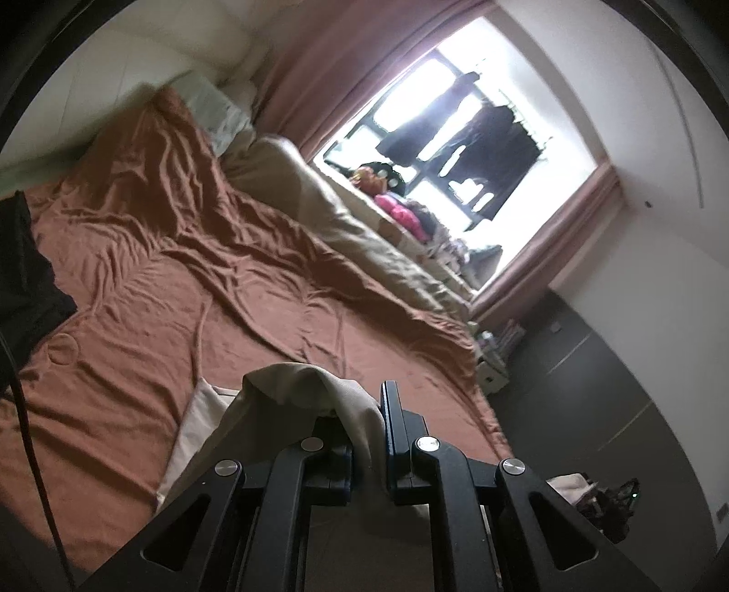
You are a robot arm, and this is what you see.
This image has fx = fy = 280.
(1) What's the spatial distance between the surface at 454,92 and the surface at 474,140? Give it in m. Number only.
Solution: 0.41
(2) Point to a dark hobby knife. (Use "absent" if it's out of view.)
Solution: absent
(3) Need depth of the rust-brown bedspread at 237,255 from the camera. Give it in m. Number only. (Use "absent" if it's out of view.)
Solution: 0.68
